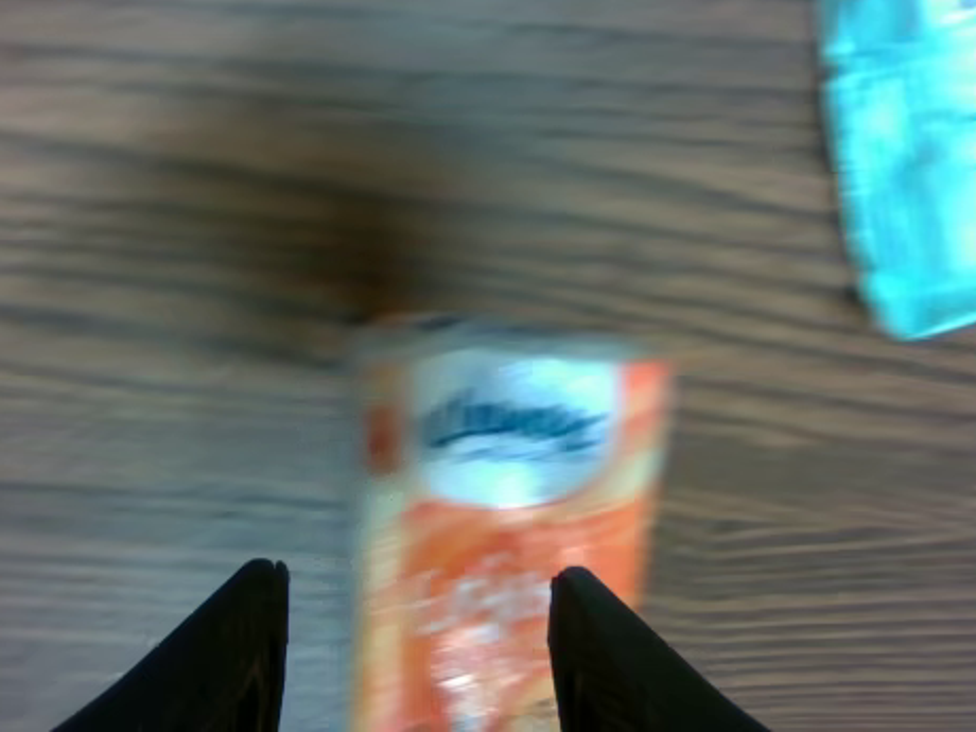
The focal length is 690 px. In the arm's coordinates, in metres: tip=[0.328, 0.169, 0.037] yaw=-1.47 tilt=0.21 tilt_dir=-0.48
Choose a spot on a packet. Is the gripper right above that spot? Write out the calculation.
Packet: pixel (966, 49)
Where the gripper would land: (400, 473)
Error right in the image ≈ 0.089 m
Error up in the image ≈ 0.077 m
Image right, in the arm's axes = (cos(yaw), sin(yaw)) = (cos(-1.47), sin(-1.47)) = (0.101, -0.995)
Image up, in the arm's axes = (-sin(yaw), cos(yaw)) = (0.995, 0.101)
Move = error right × image right + error up × image up = 0.089 × (0.101, -0.995) + 0.077 × (0.995, 0.101) = (0.086, -0.081) m
Goal = tip + move = (0.328, 0.169) + (0.086, -0.081) = (0.414, 0.088) m
Length of the move = √(0.086² + (-0.081)²) = 0.118 m
Lined up (within 0.02 m)? 0.118 ≥ 0.02, so no
